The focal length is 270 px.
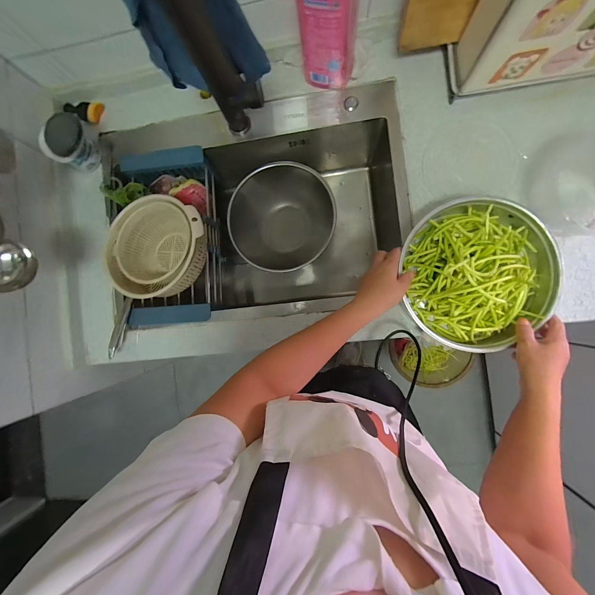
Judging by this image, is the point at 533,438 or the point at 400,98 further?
the point at 400,98

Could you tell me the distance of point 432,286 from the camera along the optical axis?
1.595 ft

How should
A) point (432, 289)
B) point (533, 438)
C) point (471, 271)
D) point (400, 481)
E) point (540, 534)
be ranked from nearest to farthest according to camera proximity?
point (400, 481) → point (540, 534) → point (533, 438) → point (471, 271) → point (432, 289)

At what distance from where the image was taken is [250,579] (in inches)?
5.80

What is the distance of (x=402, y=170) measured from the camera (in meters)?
0.534

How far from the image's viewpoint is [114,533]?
0.148 m

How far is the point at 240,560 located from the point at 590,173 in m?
0.750

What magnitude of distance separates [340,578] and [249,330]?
1.445 feet

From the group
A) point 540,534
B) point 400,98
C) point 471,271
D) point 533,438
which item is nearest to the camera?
point 540,534

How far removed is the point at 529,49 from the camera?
408 mm

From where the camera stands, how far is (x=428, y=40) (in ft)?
1.559

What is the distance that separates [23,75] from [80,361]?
602mm

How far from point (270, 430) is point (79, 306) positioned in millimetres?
581

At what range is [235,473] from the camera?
21.6 centimetres

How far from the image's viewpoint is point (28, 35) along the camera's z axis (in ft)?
1.580

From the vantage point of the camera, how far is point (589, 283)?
19.42 inches

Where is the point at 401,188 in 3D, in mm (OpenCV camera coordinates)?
(205, -215, 533)

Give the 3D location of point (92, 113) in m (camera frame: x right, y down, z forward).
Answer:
(-0.462, -0.415, 0.610)

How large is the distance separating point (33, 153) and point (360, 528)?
823 millimetres

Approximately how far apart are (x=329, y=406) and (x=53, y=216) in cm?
69.2

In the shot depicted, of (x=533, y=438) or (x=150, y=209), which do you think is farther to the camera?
(x=150, y=209)

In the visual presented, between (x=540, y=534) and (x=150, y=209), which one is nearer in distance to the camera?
(x=540, y=534)

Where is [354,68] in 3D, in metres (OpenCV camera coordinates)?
(0.110, -0.439, 0.520)
